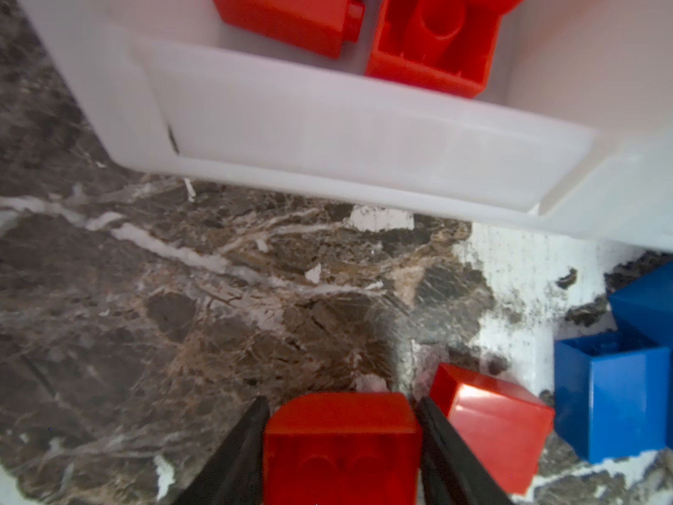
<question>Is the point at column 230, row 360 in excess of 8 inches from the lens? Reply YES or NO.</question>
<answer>NO.</answer>
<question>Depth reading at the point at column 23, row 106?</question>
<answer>Approx. 3.6 inches.</answer>
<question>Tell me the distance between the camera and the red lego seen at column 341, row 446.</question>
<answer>Approx. 3.4 inches.</answer>
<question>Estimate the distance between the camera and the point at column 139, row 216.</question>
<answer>Approx. 3.8 inches.</answer>
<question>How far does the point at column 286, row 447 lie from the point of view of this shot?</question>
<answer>Approx. 3.3 inches.</answer>
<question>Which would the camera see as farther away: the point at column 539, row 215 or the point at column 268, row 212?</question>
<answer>The point at column 268, row 212.</answer>
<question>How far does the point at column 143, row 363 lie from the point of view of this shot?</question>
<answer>Approx. 4.0 inches.</answer>
